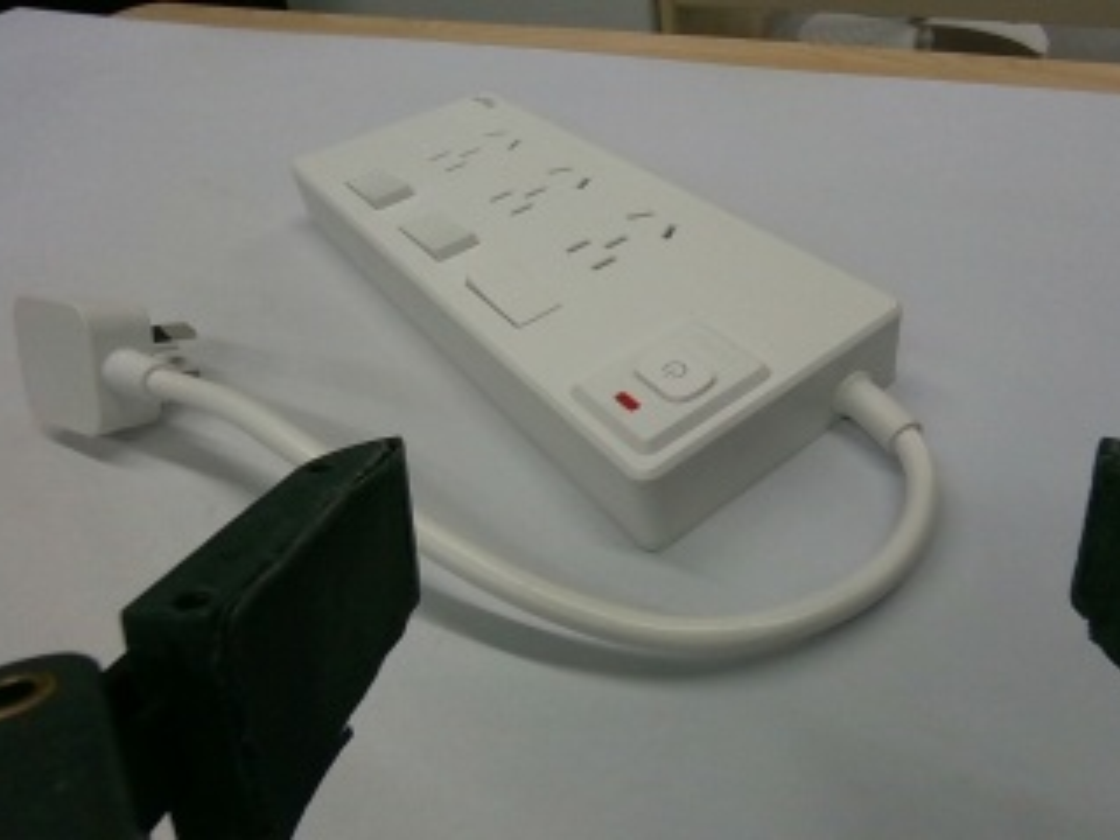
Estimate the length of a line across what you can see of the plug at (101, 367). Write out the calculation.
Actual size: about 3.3 cm
Edge pixels: (97, 432), (105, 307)
Size in the image = sqrt((105 - 97)^2 + (432 - 307)^2) = 125 px
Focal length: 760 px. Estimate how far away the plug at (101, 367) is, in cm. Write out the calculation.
Distance from the camera = focal length * actual size / size in the image = 760 * 3.3 / 125 = 20.1 cm
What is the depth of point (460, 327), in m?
0.202
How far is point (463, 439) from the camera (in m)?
0.202
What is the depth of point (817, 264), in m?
0.205
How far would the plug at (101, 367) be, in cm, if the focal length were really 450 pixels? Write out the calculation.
Distance from the camera = focal length * actual size / size in the image = 450 * 3.3 / 125 = 11.9 cm
